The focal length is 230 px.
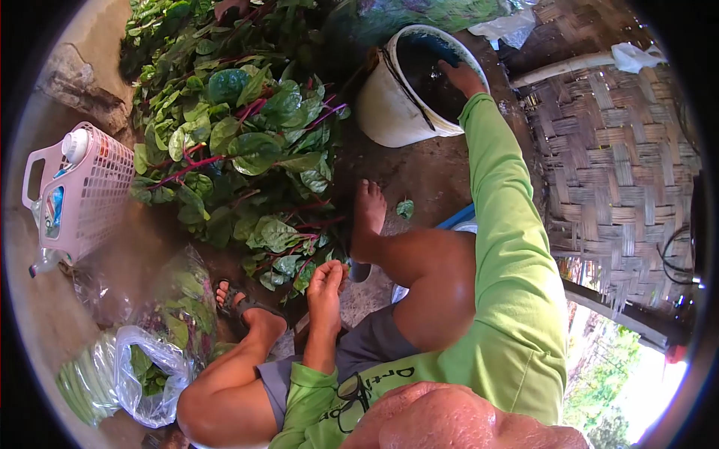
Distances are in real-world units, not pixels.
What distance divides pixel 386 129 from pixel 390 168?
0.487 ft

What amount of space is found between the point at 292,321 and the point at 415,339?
0.486 meters

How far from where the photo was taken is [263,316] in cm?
60.4

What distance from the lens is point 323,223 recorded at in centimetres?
63.9

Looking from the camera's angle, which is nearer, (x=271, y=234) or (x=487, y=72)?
(x=271, y=234)

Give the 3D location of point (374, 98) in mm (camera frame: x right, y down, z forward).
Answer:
(40, -352, 550)

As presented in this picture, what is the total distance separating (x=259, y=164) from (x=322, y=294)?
0.890ft

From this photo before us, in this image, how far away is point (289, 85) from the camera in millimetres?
389

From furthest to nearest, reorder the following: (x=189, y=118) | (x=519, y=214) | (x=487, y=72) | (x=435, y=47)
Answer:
(x=487, y=72)
(x=435, y=47)
(x=189, y=118)
(x=519, y=214)

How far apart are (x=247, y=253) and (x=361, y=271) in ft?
1.153

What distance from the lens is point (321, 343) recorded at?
36.8 cm

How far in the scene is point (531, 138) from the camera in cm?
104.1

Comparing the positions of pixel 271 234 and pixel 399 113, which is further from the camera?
pixel 271 234

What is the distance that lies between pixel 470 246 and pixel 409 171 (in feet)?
1.647

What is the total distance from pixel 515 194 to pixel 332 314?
13.82 inches

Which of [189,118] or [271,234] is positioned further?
[271,234]

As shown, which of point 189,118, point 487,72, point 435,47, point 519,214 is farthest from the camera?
point 487,72

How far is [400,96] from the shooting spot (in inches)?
16.76

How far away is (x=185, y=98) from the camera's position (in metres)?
0.347

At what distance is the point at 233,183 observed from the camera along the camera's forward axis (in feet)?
1.462

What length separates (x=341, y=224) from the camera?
65.7 centimetres

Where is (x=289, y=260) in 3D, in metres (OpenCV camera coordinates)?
(-0.204, 0.094, 0.652)

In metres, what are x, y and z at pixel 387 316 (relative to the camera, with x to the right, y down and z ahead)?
(0.055, 0.174, 0.432)
